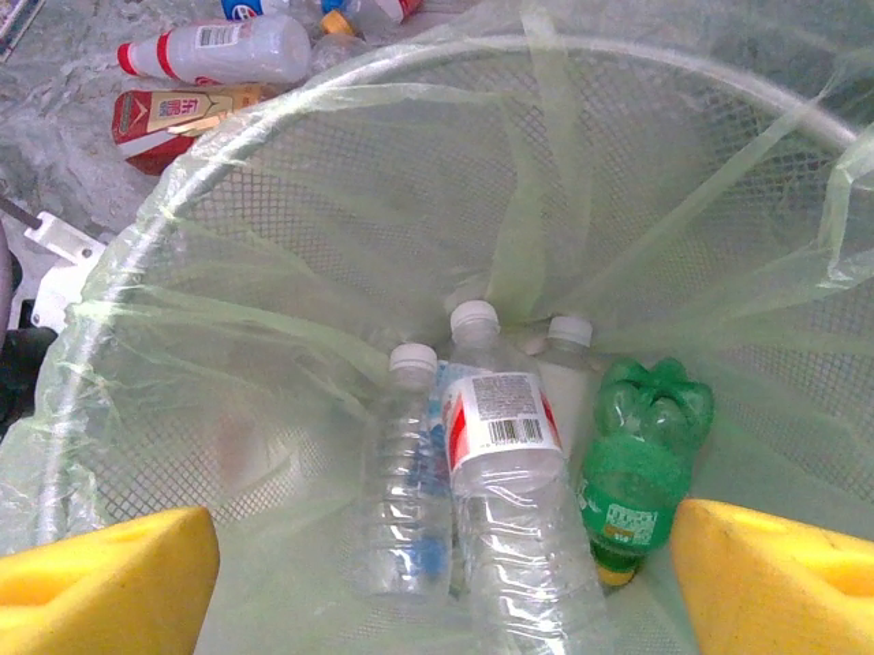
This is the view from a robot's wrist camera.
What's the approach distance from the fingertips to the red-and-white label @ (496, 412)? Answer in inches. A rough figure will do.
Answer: 7 inches
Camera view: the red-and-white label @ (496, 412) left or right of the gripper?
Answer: Right
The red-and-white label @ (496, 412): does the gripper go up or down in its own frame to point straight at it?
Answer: Down
